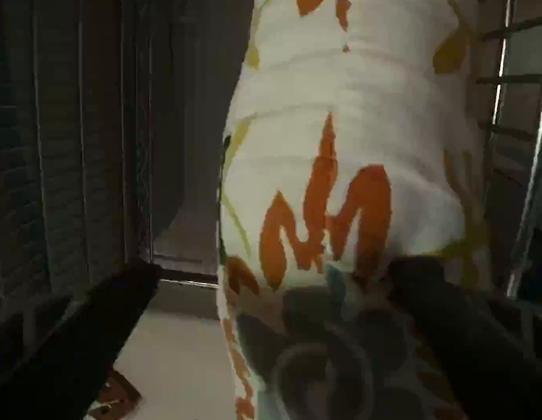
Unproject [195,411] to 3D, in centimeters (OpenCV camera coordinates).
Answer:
(-16.1, 43.3, 81.8)

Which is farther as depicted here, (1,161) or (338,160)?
(1,161)

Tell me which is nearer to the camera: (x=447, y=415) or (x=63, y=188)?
(x=447, y=415)

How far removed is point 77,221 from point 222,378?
47.5 centimetres

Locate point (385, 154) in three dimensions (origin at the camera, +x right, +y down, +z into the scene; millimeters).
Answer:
(29, -14, 95)

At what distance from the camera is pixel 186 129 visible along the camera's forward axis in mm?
721

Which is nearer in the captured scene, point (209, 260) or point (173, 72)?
point (173, 72)

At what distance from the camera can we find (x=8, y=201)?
1.135ft

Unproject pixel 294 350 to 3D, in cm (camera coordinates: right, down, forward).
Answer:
(0.6, 3.8, 10.3)

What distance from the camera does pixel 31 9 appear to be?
33.2cm

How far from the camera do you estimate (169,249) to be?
808mm

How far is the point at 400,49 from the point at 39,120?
0.39 meters

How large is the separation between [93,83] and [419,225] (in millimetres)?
471

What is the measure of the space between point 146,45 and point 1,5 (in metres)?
0.28

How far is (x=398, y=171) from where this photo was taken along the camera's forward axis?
0.310ft

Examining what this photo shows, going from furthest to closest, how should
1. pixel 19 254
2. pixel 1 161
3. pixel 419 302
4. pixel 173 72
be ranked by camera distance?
pixel 173 72, pixel 19 254, pixel 1 161, pixel 419 302

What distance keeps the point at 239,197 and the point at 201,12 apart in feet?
2.13

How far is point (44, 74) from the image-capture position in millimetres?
369

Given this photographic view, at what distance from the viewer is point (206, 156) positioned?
0.73 meters

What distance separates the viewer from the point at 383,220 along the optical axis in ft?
0.31

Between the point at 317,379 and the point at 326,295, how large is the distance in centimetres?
2.3

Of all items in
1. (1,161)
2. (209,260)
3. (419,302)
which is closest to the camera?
(419,302)

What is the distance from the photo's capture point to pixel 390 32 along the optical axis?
0.10 meters
